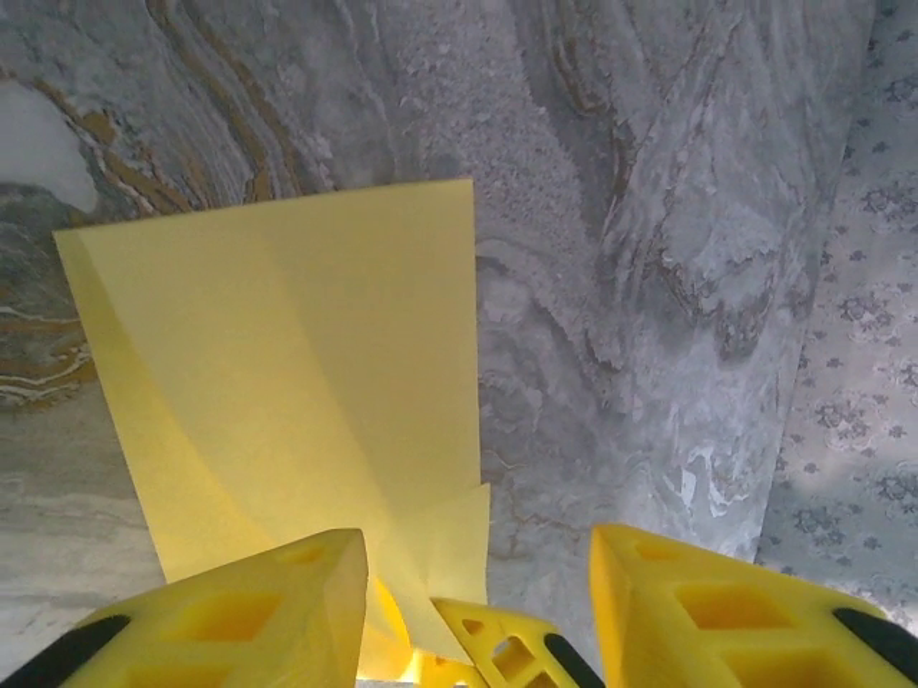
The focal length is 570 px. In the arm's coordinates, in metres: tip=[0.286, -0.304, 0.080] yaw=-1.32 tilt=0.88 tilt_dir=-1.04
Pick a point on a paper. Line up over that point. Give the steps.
Paper: at (284, 350)
Going straight down, the gripper lands at: (271, 451)
Error right in the picture ≈ 0.005 m
Error up in the picture ≈ 0.023 m
Picture right, in the arm's axes = (cos(yaw), sin(yaw)) = (cos(-1.32), sin(-1.32)) = (0.248, -0.969)
Picture up, in the arm's axes = (-sin(yaw), cos(yaw)) = (0.969, 0.248)
Move = error right · picture right + error up · picture up = 0.005 · (0.248, -0.969) + 0.023 · (0.969, 0.248) = (0.024, 0.001) m
Target = tip + move = (0.286, -0.304) + (0.024, 0.001) = (0.310, -0.303) m
Distance to move = √(0.024² + 0.001²) = 0.024 m
Already lined up (within 0.02 m)? 0.024 ≥ 0.02, so no
